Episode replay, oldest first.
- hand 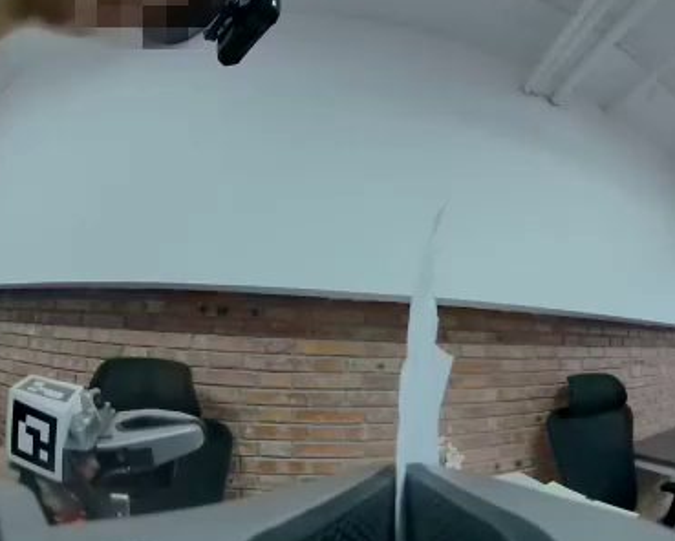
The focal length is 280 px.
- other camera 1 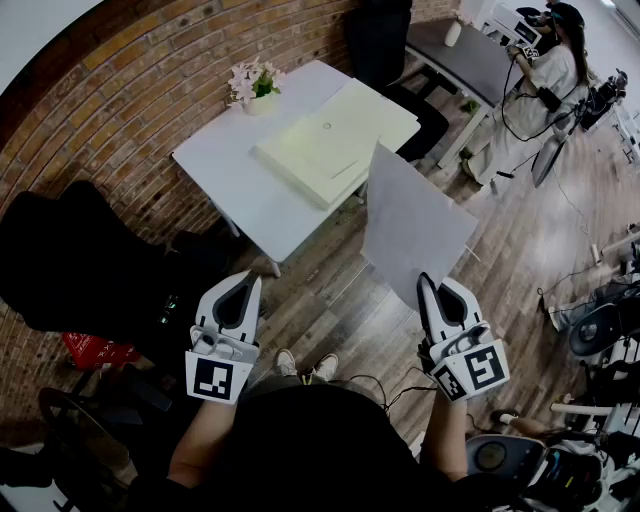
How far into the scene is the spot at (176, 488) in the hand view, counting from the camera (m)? 0.656 m.
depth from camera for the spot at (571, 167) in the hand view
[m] 1.194 m.
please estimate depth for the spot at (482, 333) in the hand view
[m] 0.979 m.
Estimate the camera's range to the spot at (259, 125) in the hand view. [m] 1.126 m.
